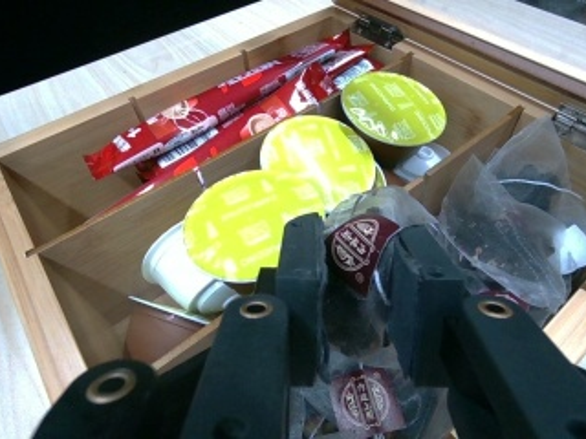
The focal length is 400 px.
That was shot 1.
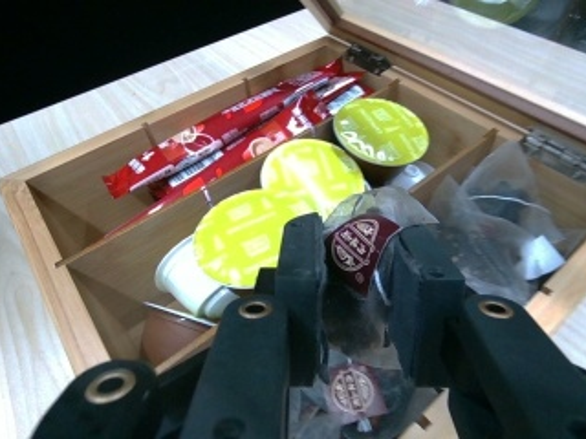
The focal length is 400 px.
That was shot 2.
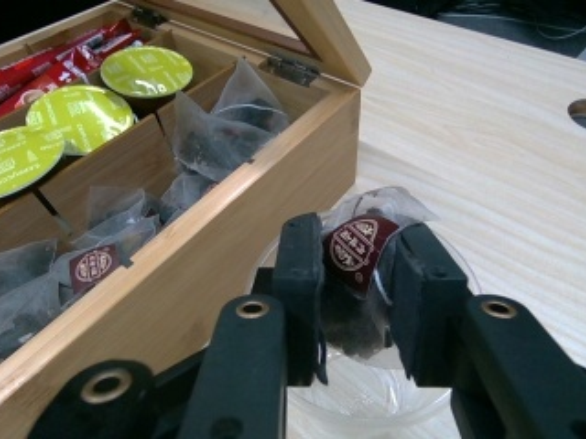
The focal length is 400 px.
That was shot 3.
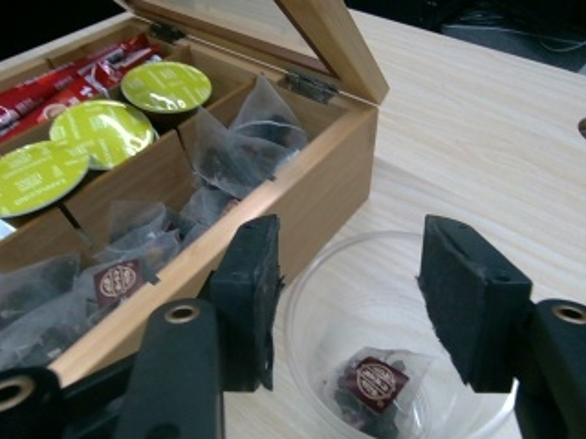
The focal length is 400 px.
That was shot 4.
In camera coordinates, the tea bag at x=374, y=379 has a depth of 16.2 cm.
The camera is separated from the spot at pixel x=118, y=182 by 20.5 cm.
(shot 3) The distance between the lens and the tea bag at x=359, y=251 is 9.0 cm.
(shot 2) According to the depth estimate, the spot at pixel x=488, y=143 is 20.4 cm from the camera.
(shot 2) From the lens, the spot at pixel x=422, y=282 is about 7.1 cm away.
